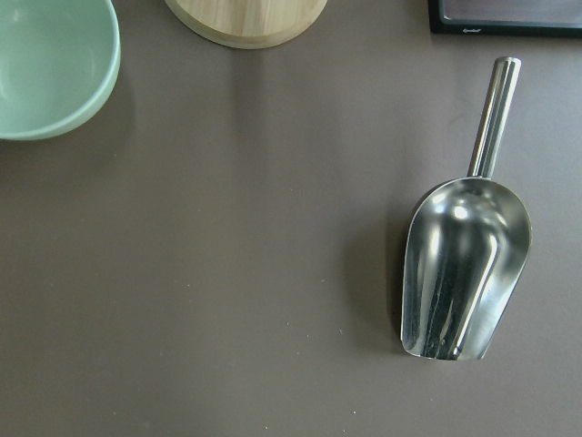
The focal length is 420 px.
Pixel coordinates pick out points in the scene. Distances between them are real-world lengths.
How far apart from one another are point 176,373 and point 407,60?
0.32 m

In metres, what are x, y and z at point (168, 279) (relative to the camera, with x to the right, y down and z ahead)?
(-0.095, 0.048, 0.325)

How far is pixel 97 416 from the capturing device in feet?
1.02

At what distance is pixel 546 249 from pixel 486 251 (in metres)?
0.09

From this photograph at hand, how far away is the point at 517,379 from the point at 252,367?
225mm

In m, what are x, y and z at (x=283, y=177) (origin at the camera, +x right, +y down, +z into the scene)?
(-0.007, -0.033, 0.344)

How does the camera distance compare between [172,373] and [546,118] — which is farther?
[546,118]

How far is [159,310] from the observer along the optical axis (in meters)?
0.32

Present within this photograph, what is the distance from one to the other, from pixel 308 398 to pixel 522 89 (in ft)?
1.07

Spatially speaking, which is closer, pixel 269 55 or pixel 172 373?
pixel 172 373

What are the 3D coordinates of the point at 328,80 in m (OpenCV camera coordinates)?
(0.031, -0.116, 0.356)

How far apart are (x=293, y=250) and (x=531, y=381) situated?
0.23 metres

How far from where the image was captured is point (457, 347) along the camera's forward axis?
0.33 metres

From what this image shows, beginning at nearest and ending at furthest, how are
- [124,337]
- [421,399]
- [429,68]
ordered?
1. [124,337]
2. [421,399]
3. [429,68]

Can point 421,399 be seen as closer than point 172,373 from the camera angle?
No

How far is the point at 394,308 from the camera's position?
0.35 meters

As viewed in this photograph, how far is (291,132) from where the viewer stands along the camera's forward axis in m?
0.35

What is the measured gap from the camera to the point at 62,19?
1.011 ft

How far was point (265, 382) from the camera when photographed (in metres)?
0.33

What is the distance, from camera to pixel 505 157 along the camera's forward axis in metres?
0.37

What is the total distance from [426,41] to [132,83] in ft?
0.83

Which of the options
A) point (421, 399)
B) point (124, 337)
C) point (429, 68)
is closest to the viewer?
point (124, 337)

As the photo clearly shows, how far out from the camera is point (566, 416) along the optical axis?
358mm
